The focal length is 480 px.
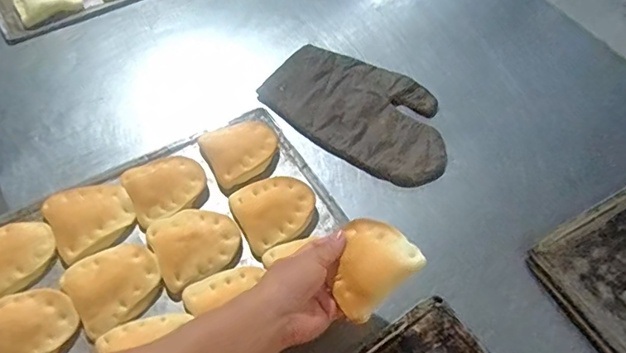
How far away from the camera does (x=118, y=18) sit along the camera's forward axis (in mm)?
829

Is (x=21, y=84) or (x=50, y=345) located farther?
(x=21, y=84)

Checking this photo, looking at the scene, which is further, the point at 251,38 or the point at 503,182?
the point at 251,38

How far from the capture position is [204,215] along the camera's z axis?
0.61 m

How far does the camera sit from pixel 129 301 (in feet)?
1.78

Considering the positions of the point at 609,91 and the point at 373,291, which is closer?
the point at 373,291

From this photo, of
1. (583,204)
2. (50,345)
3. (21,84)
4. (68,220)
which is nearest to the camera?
(50,345)

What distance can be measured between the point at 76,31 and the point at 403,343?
0.73 m

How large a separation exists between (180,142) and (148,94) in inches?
4.31

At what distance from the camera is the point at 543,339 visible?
1.826 feet

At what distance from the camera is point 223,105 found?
72.6 centimetres

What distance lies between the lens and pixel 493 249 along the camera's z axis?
2.022ft

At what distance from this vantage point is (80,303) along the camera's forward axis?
1.768 feet

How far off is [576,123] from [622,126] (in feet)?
0.22

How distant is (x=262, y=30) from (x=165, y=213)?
385 mm

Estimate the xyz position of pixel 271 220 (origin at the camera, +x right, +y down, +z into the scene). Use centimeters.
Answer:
(-5.3, 5.7, 60.8)

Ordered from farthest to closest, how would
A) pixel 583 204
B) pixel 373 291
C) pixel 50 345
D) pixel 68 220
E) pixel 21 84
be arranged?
pixel 21 84 → pixel 583 204 → pixel 68 220 → pixel 50 345 → pixel 373 291

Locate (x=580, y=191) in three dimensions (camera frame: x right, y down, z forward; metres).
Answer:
(0.377, 0.020, 0.673)

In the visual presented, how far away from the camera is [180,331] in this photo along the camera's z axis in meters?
0.41

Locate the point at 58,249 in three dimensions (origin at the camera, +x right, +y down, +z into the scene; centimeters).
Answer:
(-31.0, 8.9, 58.0)

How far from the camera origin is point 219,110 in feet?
2.36

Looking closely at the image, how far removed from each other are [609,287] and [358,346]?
327 millimetres

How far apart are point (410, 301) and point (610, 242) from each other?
0.29 metres
